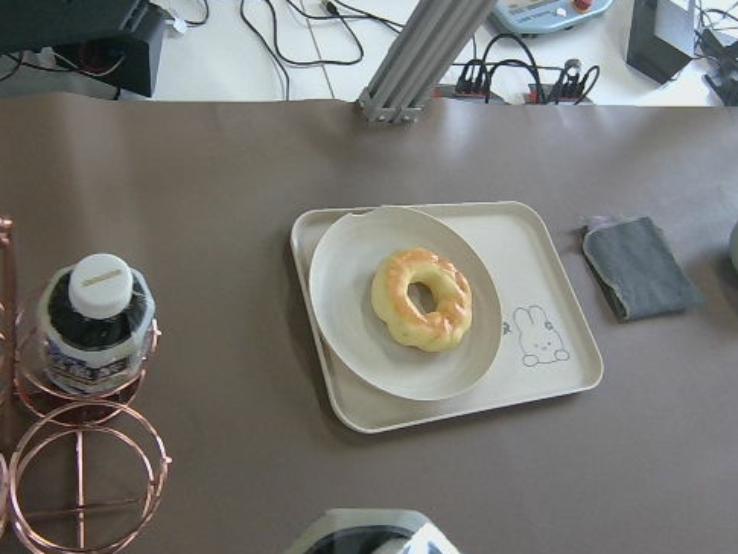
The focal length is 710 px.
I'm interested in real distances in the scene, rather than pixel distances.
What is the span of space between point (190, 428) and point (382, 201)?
0.31 meters

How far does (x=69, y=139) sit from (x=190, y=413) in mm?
271

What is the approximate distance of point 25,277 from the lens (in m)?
0.55

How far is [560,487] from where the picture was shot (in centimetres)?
66.5

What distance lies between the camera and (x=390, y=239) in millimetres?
703

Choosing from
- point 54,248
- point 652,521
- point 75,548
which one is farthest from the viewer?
point 652,521

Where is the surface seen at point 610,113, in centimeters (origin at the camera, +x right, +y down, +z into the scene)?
(32.6, -22.1, 96.7)

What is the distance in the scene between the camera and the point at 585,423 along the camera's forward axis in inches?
27.99

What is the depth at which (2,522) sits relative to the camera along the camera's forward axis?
1.343 ft

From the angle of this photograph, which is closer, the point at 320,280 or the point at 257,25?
the point at 320,280

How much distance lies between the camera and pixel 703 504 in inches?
28.56

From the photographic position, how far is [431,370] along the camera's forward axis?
65.8 centimetres

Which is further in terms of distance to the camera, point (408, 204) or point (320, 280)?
point (408, 204)

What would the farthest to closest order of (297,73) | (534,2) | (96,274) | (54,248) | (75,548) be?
(534,2)
(297,73)
(54,248)
(75,548)
(96,274)

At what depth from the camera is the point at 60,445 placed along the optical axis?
1.664 feet

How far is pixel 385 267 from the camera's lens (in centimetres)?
66.1

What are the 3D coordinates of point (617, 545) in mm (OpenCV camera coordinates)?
(224, 244, 663)

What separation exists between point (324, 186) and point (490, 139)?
0.796ft

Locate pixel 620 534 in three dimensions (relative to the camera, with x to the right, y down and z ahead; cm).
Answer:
(22.9, 23.6, 66.9)

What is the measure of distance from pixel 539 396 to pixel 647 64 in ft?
2.65

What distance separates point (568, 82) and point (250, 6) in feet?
1.54

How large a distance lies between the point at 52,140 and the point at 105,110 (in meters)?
0.06

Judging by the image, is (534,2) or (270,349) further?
(534,2)
